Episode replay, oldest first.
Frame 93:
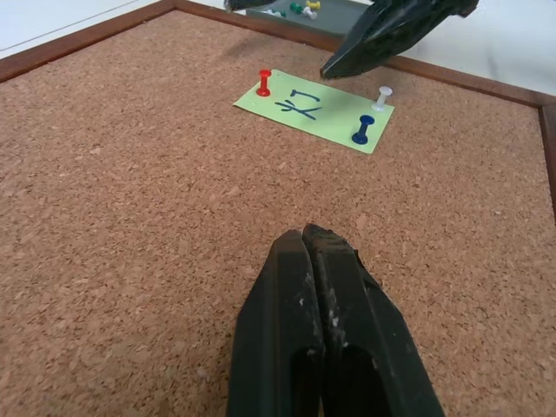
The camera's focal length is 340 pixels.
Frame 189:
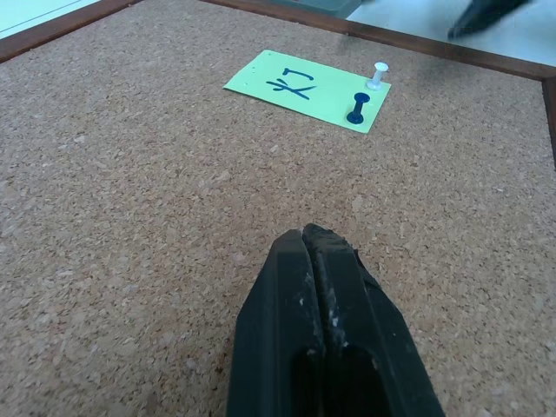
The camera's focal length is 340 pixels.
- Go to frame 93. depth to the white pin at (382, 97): 0.173 metres
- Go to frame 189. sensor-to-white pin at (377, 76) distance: 0.169 metres
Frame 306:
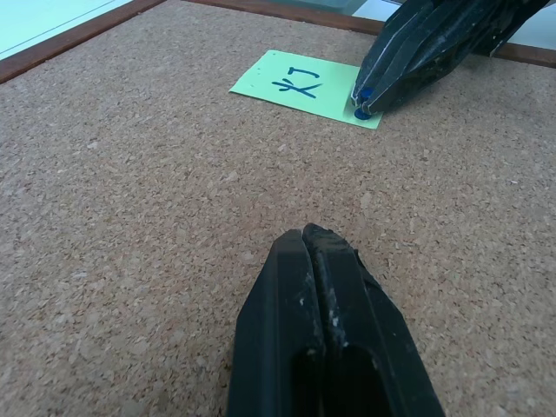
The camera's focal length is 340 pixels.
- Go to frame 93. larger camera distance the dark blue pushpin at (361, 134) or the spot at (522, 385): the dark blue pushpin at (361, 134)
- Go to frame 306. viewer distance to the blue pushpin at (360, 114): 0.149 metres
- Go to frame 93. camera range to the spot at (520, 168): 0.156 metres
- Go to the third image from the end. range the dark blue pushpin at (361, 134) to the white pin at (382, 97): 0.031 metres
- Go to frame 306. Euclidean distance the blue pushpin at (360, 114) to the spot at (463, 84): 0.066 metres
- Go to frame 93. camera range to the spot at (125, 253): 0.106 metres
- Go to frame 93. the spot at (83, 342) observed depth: 0.087 metres
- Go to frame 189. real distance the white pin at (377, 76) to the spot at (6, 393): 0.180 metres
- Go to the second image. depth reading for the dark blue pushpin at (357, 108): 0.149 metres
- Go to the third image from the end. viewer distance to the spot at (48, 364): 0.083 metres
